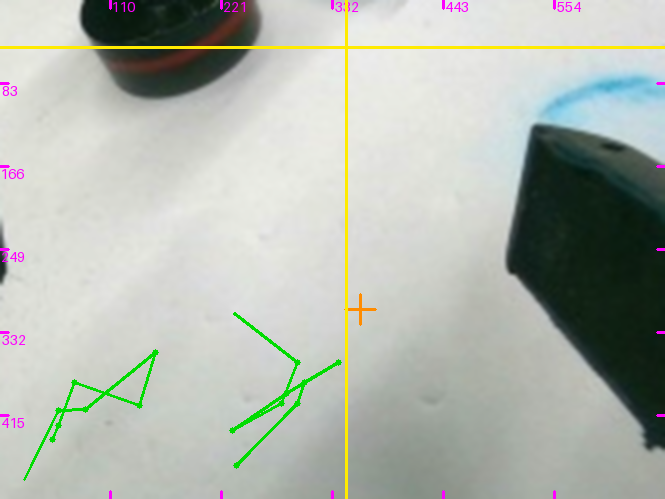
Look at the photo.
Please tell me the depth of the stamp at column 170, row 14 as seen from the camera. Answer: 18.3 cm.
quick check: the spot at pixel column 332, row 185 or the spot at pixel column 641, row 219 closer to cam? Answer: The spot at pixel column 641, row 219.
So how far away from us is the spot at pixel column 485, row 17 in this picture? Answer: 18.9 cm.
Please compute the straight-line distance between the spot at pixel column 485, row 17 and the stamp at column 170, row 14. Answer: 8.7 cm.
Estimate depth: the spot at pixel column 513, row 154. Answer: 16.3 cm.
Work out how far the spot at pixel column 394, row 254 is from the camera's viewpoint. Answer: 15.4 cm.
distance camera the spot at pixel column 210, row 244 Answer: 16.5 cm.
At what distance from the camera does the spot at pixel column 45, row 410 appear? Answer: 14.8 cm.
